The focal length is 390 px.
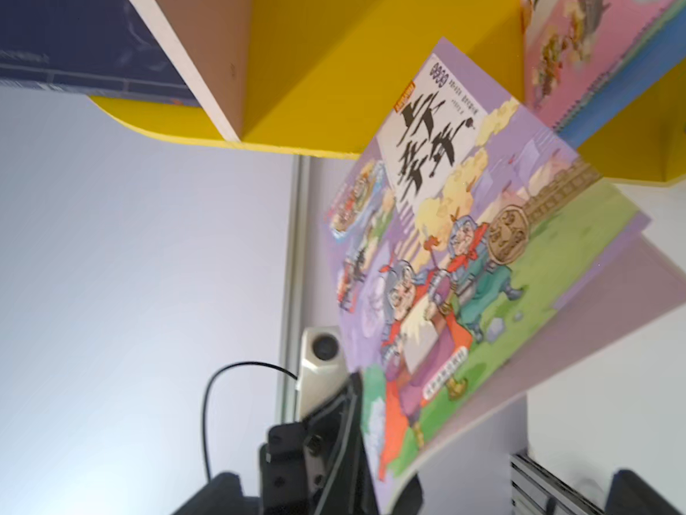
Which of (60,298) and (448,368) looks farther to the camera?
(60,298)

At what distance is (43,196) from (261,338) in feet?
1.392

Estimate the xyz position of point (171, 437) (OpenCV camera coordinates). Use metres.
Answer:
(-0.267, 0.271, 0.683)

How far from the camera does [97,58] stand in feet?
1.083

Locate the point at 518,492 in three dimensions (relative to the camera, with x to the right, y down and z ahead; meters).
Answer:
(0.294, 0.367, 0.593)

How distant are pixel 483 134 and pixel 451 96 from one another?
0.046 m

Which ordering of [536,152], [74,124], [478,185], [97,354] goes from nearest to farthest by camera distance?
[536,152]
[478,185]
[97,354]
[74,124]

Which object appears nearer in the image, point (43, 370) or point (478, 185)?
point (478, 185)

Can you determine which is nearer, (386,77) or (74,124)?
(386,77)

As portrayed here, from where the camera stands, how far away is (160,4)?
0.209 meters

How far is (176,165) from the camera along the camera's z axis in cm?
76.4

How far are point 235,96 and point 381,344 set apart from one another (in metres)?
0.218

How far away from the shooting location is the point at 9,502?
0.681 meters

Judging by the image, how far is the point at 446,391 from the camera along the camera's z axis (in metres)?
0.154

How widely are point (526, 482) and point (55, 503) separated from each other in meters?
0.728

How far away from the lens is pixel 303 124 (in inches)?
13.44

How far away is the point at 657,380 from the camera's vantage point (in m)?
0.320

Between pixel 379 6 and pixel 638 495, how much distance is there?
38.3 centimetres

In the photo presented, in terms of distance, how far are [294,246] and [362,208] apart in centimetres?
44.3

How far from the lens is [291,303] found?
27.22 inches

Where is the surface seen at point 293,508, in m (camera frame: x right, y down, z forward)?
(-0.029, 0.145, 0.246)

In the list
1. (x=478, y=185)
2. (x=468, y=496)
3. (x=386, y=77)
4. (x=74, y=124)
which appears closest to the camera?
(x=478, y=185)

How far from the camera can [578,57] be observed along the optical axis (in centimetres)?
24.0
